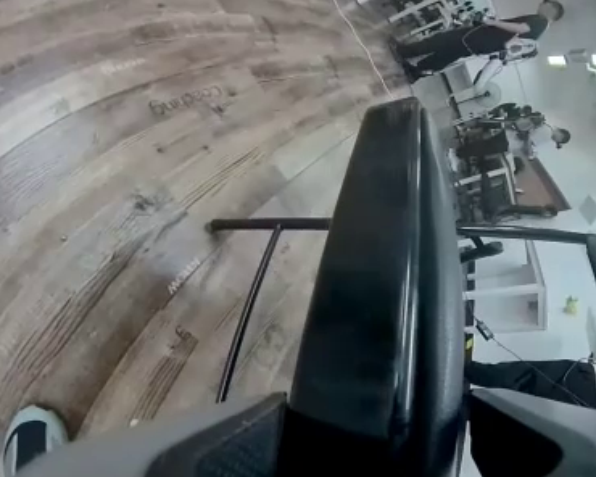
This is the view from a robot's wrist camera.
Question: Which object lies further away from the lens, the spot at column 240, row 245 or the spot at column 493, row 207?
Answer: the spot at column 493, row 207

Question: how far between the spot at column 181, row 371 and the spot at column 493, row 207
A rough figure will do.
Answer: ~317 centimetres

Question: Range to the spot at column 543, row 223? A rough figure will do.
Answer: ~194 centimetres

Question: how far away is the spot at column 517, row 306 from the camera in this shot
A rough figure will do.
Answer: ~156 centimetres

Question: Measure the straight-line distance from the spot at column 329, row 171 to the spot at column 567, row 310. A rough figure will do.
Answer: ~233 centimetres

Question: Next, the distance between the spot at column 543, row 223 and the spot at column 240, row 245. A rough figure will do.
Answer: ~329 centimetres

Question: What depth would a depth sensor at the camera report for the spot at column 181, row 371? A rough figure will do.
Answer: ~44 centimetres

